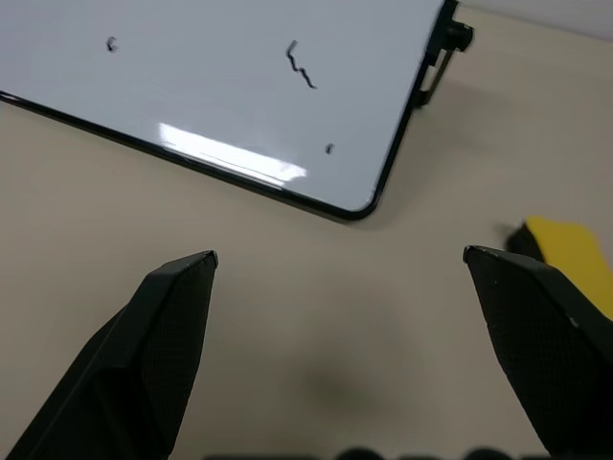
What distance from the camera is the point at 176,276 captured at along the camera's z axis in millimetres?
76

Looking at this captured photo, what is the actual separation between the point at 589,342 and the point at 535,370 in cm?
1.7

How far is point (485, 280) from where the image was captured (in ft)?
0.310

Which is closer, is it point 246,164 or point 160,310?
point 160,310

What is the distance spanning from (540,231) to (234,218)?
161 millimetres

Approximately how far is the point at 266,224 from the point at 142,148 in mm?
92

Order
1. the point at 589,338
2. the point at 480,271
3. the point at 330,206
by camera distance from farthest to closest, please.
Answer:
the point at 330,206 → the point at 480,271 → the point at 589,338

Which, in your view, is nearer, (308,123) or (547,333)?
(547,333)

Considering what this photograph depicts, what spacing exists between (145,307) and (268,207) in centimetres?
14.9

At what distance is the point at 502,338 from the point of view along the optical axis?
87 mm

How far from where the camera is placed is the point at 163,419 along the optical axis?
6.8 centimetres

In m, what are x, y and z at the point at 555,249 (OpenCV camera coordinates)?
(0.127, 0.010, 0.187)

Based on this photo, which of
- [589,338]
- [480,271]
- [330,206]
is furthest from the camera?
[330,206]

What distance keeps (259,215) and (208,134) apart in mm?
56

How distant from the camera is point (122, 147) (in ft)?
0.766

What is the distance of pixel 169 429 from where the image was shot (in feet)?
0.230

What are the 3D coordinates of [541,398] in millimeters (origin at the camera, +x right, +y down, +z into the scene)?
(47, 33, 73)

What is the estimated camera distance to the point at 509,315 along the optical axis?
84mm

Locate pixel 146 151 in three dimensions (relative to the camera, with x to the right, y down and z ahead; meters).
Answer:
(-0.095, -0.047, 0.229)

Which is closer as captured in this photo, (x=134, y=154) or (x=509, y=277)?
(x=509, y=277)

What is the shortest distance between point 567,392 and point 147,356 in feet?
0.240

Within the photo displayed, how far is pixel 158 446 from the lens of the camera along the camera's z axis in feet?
0.221

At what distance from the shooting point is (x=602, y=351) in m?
0.059
